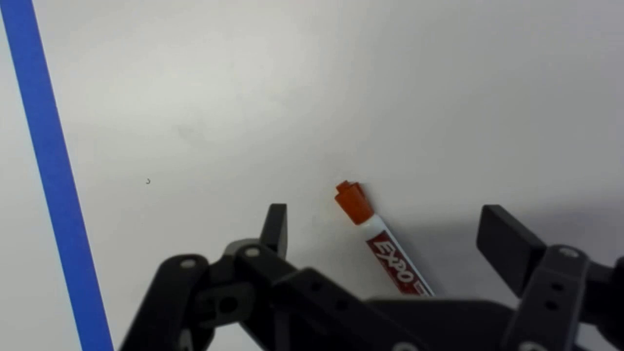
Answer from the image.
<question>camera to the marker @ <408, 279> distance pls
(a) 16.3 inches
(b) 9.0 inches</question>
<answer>b</answer>
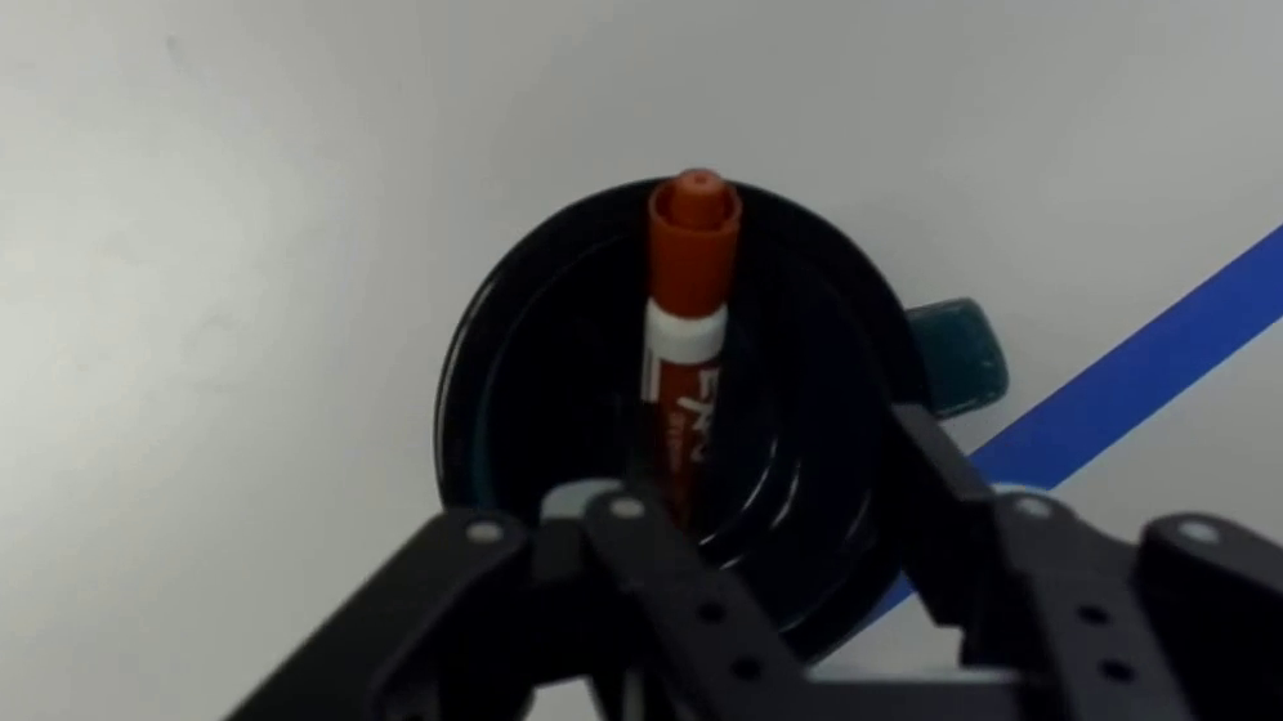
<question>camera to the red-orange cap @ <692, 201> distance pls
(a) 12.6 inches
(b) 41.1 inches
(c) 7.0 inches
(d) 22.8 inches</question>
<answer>c</answer>
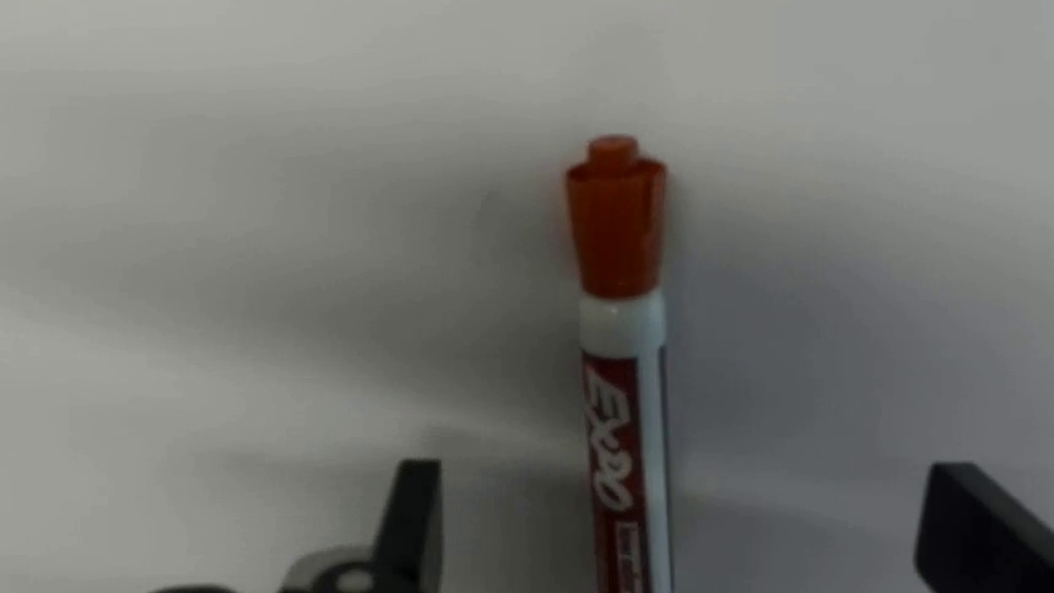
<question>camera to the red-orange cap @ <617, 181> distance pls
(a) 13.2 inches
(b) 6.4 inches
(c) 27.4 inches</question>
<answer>b</answer>
